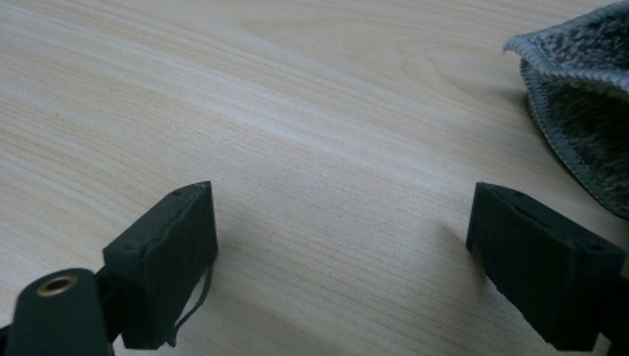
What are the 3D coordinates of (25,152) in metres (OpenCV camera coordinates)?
(-0.109, -0.010, 0.121)

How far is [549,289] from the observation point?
2.46 inches

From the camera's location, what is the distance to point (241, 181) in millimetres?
115

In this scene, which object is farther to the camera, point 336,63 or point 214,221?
point 336,63

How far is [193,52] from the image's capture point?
0.147 metres

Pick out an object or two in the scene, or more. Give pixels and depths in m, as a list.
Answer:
- table [297, 111]: 0.131 m

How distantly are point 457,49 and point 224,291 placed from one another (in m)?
0.142

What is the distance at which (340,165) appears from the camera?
119 mm

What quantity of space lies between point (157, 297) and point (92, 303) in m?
0.012

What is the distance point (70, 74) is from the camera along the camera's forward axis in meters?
0.141

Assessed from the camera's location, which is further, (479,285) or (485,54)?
(485,54)

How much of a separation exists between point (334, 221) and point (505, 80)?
0.327 ft

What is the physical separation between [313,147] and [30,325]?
9.2 centimetres

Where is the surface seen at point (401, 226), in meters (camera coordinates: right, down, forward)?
(0.029, 0.016, 0.107)

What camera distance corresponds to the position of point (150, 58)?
0.146 metres

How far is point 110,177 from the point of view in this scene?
0.116 metres

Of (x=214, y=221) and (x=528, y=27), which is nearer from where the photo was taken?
(x=214, y=221)

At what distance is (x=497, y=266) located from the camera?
0.078 metres
